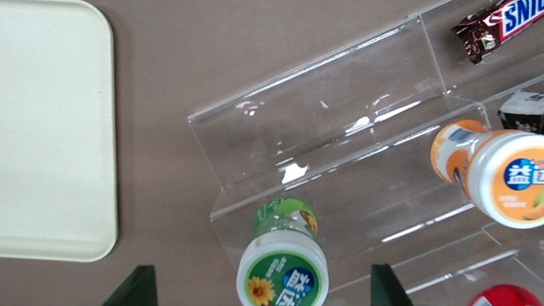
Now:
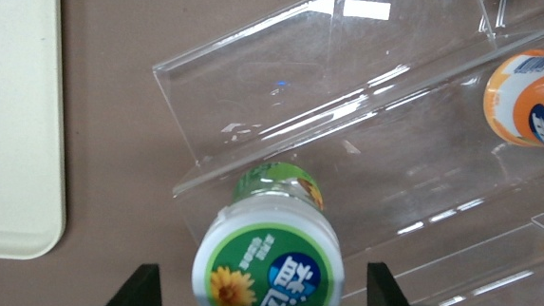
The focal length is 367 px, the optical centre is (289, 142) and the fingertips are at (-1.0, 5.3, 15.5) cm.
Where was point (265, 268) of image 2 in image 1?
[281, 277]
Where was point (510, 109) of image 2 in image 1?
[444, 165]
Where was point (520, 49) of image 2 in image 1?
[457, 117]
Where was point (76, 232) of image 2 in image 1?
[126, 240]
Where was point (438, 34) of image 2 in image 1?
[406, 91]
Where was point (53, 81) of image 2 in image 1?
[108, 124]
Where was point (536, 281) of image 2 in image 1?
[465, 275]
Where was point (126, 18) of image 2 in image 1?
[165, 76]
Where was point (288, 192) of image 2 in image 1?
[293, 226]
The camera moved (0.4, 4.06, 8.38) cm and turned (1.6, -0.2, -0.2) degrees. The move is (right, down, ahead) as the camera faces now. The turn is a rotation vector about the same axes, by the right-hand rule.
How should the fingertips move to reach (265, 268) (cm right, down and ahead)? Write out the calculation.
Match in image 1: (281, 277)
Lens distortion: small
Without the rotation = (281, 277) rotated by (-1.6, 0.2, 0.2) degrees = (282, 289)
Parallax in y = 289 - 268 = 21 px
Pixels from centre = 289 - 142 = 147 px
Depth = (focal length * move down - pixels from centre * move ahead) / parallax = (367 * 4.06 - 147 * 8.38) / 21 = (1490.02 - 1231.86) / 21 = 258.16 / 21 = 12.3 cm
Right of the camera = (x - centre x) * depth / focal length = (265 - 289) * 12.3 / 367 = -0.8 cm
Down from the camera = (y - centre y) * depth / focal length = (268 - 142) * 12.3 / 367 = 4.2 cm
Offset = (right, down, depth) - fingertips = (-0.8, 4.2, 12.3) - (-1.0, 5.3, 15.5) = (0.2, -1.1, -3.2) cm
Between the fingers? maybe
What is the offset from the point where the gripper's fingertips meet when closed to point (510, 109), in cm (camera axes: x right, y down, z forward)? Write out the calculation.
Match in image 1: (444, 165)
Lens distortion: small
Without the rotation = (444, 165) rotated by (-1.6, 0.2, 0.2) degrees = (446, 176)
Parallax in y = 176 - 109 = 67 px
Pixels from centre = 176 - 142 = 34 px
Depth = (focal length * move down - pixels from centre * move ahead) / parallax = (367 * 4.06 - 34 * 8.38) / 67 = (1490.02 - 284.92) / 67 = 1205.1 / 67 = 18.0 cm
Right of the camera = (x - centre x) * depth / focal length = (510 - 289) * 18.0 / 367 = 10.8 cm
Down from the camera = (y - centre y) * depth / focal length = (109 - 142) * 18.0 / 367 = -1.6 cm
Offset = (right, down, depth) - fingertips = (10.8, -1.6, 18.0) - (-1.0, 5.3, 15.5) = (11.8, -6.9, 2.5) cm
Between the fingers? no
